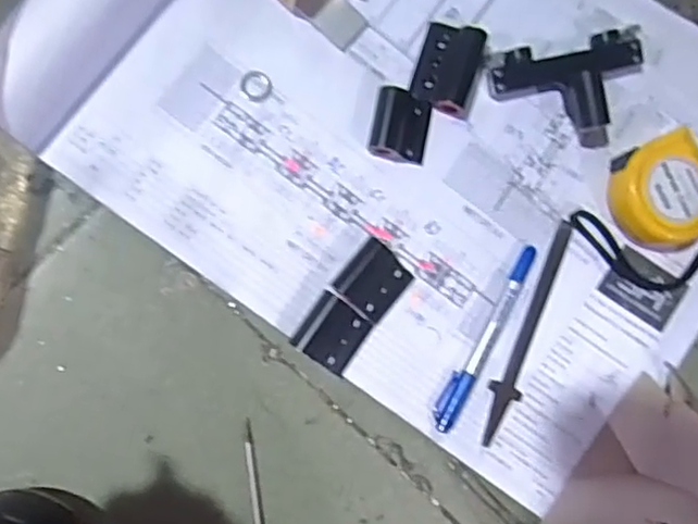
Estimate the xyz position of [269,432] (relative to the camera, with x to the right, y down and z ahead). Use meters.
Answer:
(-0.049, 0.105, 0.432)

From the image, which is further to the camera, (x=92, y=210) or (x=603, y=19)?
(x=603, y=19)

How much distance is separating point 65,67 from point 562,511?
0.40 m

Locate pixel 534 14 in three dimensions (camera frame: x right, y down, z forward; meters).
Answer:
(0.122, -0.163, 0.460)

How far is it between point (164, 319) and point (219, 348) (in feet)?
0.12

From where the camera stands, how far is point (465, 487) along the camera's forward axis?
1.456ft

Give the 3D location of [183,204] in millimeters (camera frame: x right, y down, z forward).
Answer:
(-100, -34, 420)

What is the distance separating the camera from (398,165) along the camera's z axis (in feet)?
1.46

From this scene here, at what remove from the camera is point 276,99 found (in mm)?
432

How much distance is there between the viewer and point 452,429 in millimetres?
443

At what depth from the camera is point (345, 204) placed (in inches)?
17.23

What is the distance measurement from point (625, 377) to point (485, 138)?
18.0 cm

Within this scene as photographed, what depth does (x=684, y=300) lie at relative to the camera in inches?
18.11

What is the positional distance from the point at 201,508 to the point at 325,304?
5.64 inches

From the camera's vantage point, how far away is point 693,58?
47.6cm

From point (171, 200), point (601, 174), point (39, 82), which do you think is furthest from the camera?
point (601, 174)

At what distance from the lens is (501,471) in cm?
44.4

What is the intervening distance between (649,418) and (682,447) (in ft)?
0.09

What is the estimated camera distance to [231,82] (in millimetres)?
427

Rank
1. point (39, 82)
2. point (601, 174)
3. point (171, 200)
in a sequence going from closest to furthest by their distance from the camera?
point (39, 82) < point (171, 200) < point (601, 174)

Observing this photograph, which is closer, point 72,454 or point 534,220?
point 72,454

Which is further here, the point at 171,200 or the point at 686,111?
the point at 686,111
